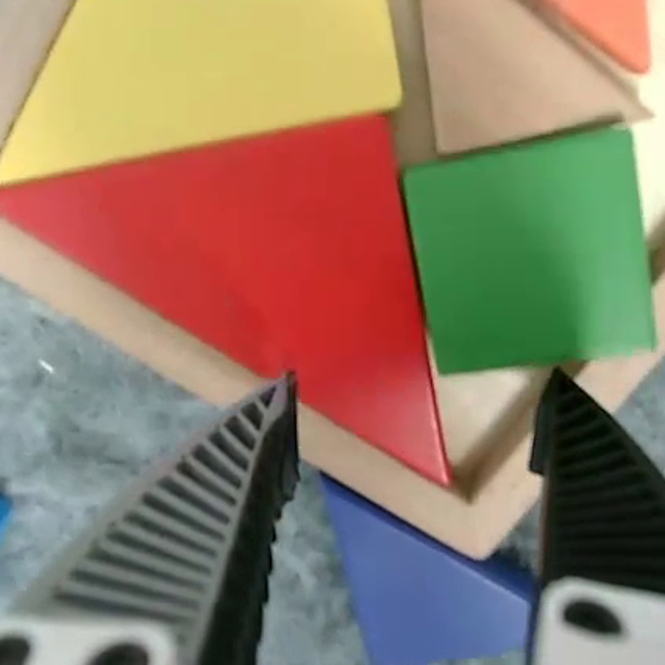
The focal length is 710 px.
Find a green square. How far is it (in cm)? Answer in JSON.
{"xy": [526, 231], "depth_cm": 10.9}
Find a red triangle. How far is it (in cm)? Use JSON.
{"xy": [267, 244], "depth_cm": 11.2}
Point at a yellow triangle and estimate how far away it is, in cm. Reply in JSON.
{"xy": [205, 36], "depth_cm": 10.1}
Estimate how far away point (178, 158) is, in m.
0.11
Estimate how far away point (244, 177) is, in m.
0.11
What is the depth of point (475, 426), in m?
0.13
